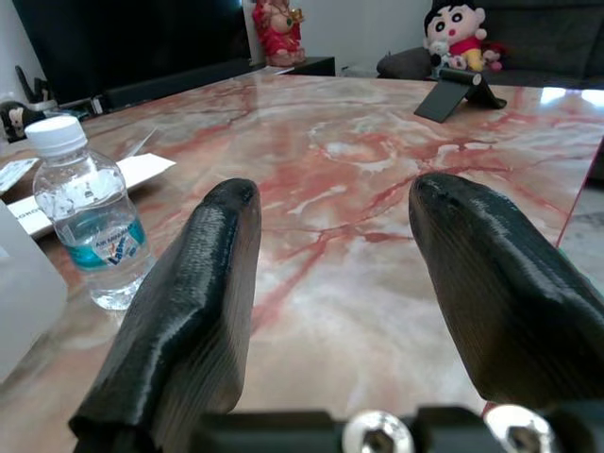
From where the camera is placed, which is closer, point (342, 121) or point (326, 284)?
point (326, 284)

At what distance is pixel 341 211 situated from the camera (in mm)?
365

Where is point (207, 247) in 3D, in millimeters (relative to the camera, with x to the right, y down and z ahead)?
(-15, 4, 63)

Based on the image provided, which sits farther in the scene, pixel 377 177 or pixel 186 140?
pixel 186 140

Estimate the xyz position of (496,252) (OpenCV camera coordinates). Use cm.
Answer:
(3.2, 0.5, 6.2)

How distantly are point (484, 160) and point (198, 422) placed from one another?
44.2 cm

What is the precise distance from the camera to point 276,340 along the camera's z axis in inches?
9.50

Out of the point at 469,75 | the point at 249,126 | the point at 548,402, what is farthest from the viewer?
the point at 249,126

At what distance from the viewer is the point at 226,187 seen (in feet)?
0.269

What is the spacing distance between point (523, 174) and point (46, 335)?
44.5cm

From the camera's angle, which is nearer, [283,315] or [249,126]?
[283,315]

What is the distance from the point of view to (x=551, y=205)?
334 mm

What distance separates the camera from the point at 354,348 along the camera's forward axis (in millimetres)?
229

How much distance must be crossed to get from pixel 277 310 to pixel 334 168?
0.231 metres

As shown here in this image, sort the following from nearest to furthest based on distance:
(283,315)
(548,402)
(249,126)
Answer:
1. (548,402)
2. (283,315)
3. (249,126)

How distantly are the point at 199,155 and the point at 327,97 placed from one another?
31.0 centimetres

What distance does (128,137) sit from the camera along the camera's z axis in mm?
669

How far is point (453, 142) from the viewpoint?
0.479 meters

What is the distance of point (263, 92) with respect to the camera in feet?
2.781

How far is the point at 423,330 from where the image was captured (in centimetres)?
23.5

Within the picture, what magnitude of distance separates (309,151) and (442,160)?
0.550ft

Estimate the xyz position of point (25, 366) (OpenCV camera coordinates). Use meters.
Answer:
(-0.173, 0.093, 0.245)

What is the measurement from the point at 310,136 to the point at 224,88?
48.4cm
